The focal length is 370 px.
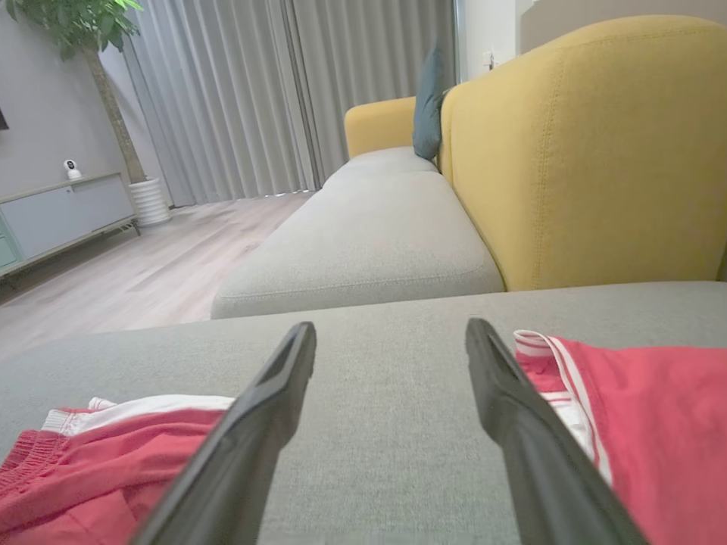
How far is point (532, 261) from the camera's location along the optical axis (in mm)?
581

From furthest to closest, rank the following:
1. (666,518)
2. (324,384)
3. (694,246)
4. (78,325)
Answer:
(78,325), (694,246), (324,384), (666,518)

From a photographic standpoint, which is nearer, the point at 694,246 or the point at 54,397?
the point at 54,397

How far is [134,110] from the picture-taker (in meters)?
3.751

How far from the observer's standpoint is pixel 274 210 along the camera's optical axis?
321.5cm

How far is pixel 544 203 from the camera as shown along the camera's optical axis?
0.537 m

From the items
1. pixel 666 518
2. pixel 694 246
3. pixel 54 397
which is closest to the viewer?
pixel 666 518

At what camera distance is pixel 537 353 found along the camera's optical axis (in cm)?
29.6

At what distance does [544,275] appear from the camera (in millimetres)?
573

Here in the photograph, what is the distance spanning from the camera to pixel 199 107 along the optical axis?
147.97 inches

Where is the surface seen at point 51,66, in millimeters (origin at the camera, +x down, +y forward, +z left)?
(-1515, 2888, 2294)

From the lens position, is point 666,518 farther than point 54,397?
No

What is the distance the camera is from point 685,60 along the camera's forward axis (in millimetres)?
442

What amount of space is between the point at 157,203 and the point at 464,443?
3685mm

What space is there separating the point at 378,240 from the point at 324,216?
0.301 meters

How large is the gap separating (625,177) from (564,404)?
15.51 inches

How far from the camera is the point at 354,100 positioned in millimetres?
3594

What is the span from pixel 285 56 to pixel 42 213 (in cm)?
231.4

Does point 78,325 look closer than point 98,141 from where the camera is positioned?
Yes

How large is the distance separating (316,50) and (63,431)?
12.553ft

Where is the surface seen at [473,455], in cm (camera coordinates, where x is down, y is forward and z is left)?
(12.3, 23.8, -7.4)

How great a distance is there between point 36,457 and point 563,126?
0.639 m

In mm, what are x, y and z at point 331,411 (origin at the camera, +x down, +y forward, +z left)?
(114, 299, 26)
